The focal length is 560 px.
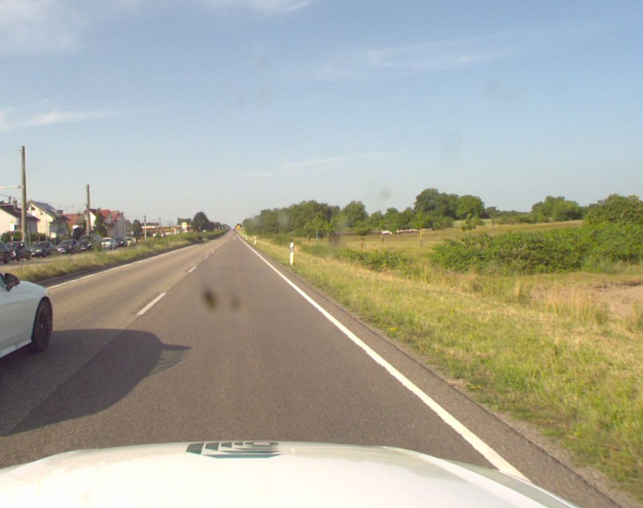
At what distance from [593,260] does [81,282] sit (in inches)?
889

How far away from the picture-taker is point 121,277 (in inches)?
823

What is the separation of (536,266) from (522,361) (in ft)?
68.1

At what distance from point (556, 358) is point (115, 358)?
5.41 m

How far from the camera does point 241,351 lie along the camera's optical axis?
7537 millimetres

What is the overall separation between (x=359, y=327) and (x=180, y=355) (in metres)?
3.50

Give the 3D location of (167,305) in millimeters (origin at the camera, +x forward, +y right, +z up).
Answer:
(12593, -3583, -1163)

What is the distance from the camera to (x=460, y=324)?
10015mm

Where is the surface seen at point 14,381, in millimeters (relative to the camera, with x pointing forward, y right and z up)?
(5750, -3374, -1389)

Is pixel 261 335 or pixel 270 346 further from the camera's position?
pixel 261 335

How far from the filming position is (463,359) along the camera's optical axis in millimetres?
7418

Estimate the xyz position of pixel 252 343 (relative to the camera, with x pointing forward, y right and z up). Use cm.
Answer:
(810, -103, -126)

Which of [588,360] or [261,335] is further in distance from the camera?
[261,335]

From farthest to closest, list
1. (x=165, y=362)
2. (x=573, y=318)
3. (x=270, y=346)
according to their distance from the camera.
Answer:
(x=573, y=318), (x=270, y=346), (x=165, y=362)

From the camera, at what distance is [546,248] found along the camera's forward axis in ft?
86.2

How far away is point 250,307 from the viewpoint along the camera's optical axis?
12217 millimetres

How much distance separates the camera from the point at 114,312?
11.3 meters

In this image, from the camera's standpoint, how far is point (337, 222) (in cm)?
8102

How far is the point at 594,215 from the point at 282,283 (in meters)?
35.8

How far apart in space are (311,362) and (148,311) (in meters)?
5.58

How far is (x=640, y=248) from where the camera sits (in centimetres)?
3275

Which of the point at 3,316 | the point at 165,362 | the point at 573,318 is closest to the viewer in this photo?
the point at 3,316

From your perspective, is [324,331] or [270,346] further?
[324,331]
